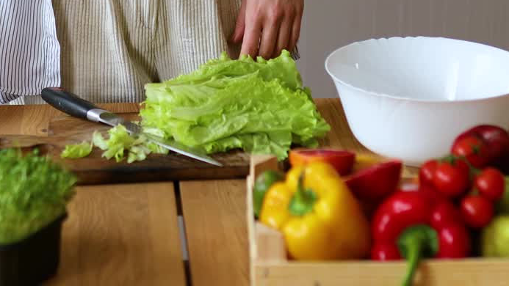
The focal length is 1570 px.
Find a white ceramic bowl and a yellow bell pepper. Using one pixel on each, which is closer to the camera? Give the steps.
White ceramic bowl: at (426, 92), depth ≈ 207.2 cm
Yellow bell pepper: at (317, 215), depth ≈ 163.0 cm
Depths: 163.0 < 207.2
Answer: yellow bell pepper
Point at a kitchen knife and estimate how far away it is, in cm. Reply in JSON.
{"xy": [114, 119], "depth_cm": 208.1}
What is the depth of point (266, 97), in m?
2.057
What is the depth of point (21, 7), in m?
2.336
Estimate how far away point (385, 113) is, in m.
1.883
